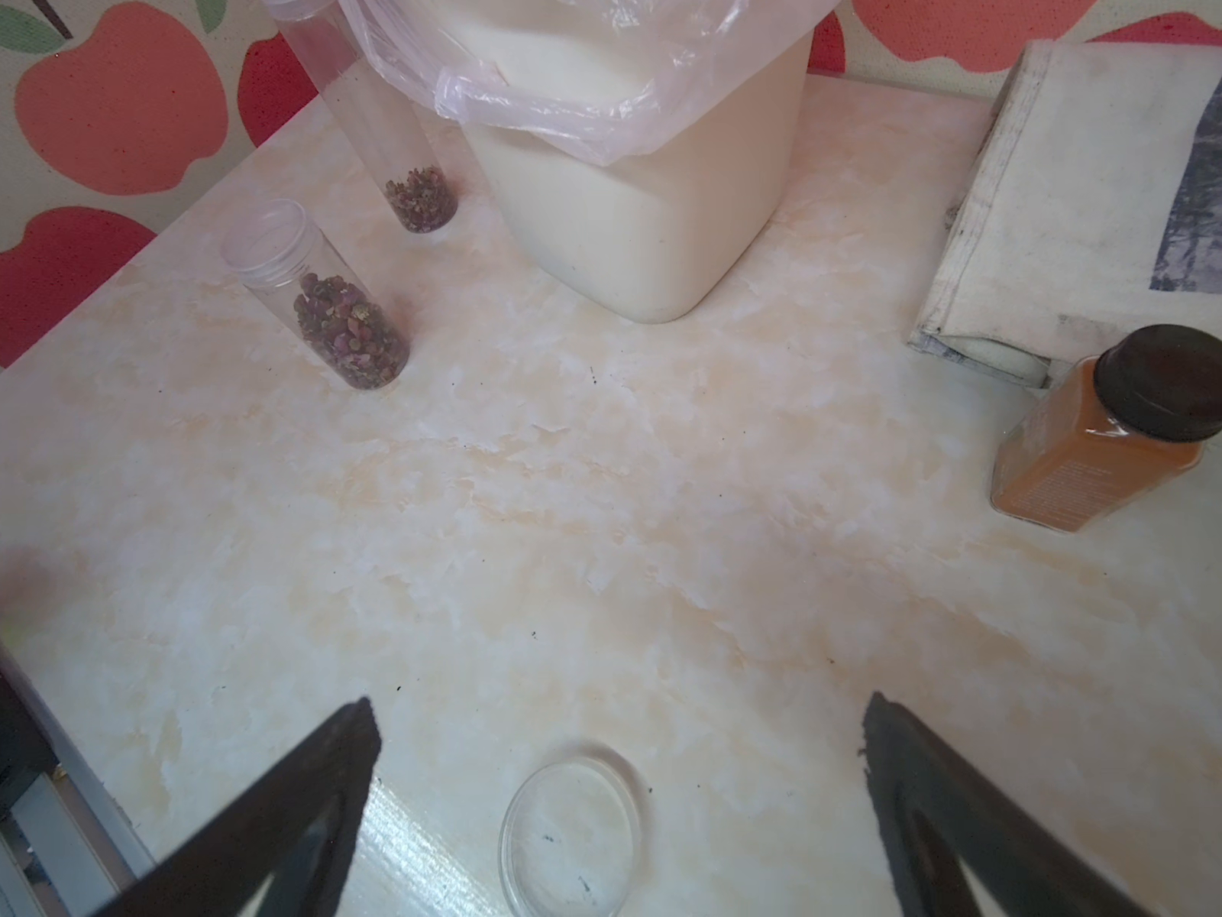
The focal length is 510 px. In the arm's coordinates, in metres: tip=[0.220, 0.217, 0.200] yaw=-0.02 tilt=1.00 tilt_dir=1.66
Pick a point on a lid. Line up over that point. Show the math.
Lid: at (1175, 383)
Where the gripper would land: (682, 753)
Offset right in the picture ~ 0.197 m
Offset up in the picture ~ 0.112 m
Picture right, in the arm's axes = (cos(yaw), sin(yaw)) = (cos(-0.02), sin(-0.02)) = (1.000, -0.020)
Picture up, in the arm's axes = (-sin(yaw), cos(yaw)) = (0.020, 1.000)
Move = offset right * picture right + offset up * picture up = 0.197 * (1.000, -0.020) + 0.112 * (0.020, 1.000) = (0.199, 0.108) m
New position = tip + move = (0.220, 0.217) + (0.199, 0.108) = (0.419, 0.325) m
Length of the move = sqrt(0.199**2 + 0.108**2) = 0.226 m
Lined up before moving (within 0.02 m)? 0.226 >= 0.02, so no
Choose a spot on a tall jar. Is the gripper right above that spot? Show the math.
Tall jar: at (279, 253)
Where the gripper would land: (682, 753)
Offset right in the picture ~ -0.213 m
Offset up in the picture ~ 0.232 m
Picture right, in the arm's axes = (cos(yaw), sin(yaw)) = (cos(-0.02), sin(-0.02)) = (1.000, -0.020)
Picture up, in the arm's axes = (-sin(yaw), cos(yaw)) = (0.020, 1.000)
Move = offset right * picture right + offset up * picture up = -0.213 * (1.000, -0.020) + 0.232 * (0.020, 1.000) = (-0.208, 0.236) m
New position = tip + move = (0.220, 0.217) + (-0.208, 0.236) = (0.012, 0.453) m
Length of the move = sqrt((-0.208)**2 + 0.236**2) = 0.315 m
Lined up (within 0.02 m)? 0.315 >= 0.02, so no
